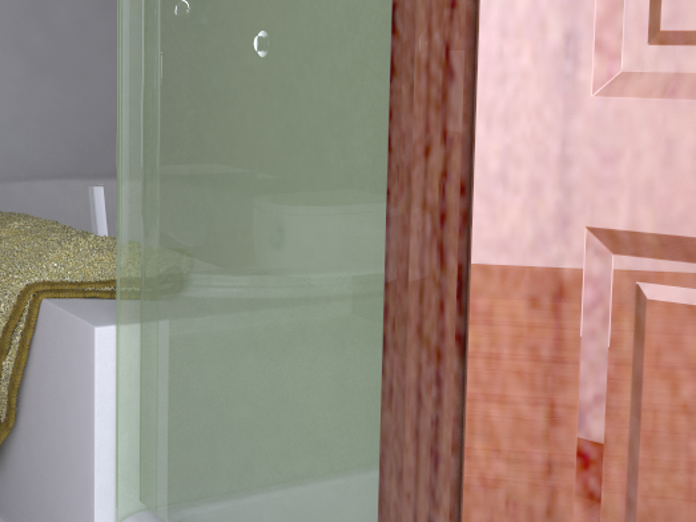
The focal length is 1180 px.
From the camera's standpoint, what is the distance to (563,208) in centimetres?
83

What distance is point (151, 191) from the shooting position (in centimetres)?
167

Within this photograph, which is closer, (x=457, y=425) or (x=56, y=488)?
(x=457, y=425)

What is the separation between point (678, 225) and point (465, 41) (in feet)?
0.70

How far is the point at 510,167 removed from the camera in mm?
842

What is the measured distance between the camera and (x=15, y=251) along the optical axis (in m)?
2.11

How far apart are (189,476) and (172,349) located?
173mm

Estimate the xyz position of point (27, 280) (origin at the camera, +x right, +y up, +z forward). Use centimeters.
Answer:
(-53, -3, 192)

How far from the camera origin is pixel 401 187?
3.32 feet

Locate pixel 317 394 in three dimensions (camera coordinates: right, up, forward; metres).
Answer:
(-0.04, -0.15, 1.34)

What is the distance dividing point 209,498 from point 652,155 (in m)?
0.96

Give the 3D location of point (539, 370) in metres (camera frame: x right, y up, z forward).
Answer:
(0.13, -0.08, 0.85)

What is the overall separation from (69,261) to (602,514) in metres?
1.33

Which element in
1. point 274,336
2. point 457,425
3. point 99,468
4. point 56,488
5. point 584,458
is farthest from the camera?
point 56,488

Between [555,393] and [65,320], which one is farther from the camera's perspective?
[65,320]

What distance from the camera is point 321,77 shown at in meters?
1.28

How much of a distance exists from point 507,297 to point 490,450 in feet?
0.38

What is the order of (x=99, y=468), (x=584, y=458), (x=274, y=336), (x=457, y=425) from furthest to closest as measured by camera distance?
(x=99, y=468) → (x=274, y=336) → (x=457, y=425) → (x=584, y=458)

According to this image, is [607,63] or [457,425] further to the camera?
[457,425]

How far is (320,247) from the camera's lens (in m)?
1.31

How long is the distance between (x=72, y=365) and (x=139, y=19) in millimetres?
541

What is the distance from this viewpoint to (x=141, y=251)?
1.71m

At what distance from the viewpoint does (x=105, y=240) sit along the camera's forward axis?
81.5 inches
